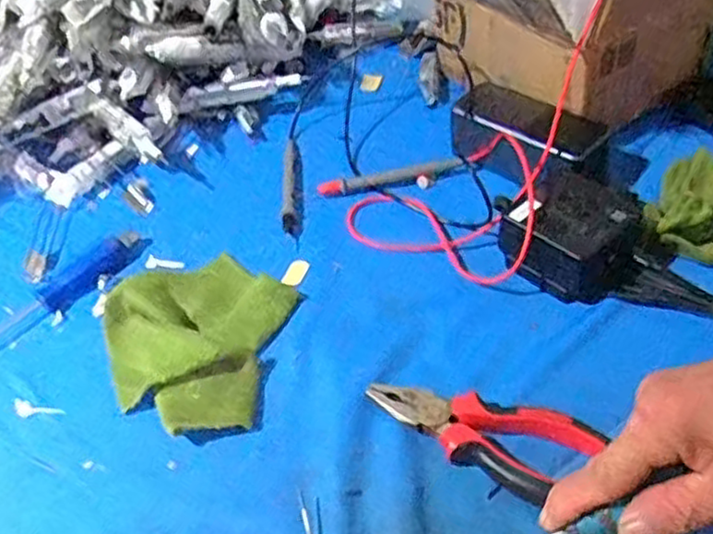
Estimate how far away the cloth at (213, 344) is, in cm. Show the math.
Opposite edges: (104, 301), (300, 301)
True size ≈ 13.9 cm
Size in pixels = 300 - 104 = 196 px
Focal length ≈ 720 px
Distance = focal length · true size / size in pixels = 720 · 13.9 / 196 = 51.1 cm
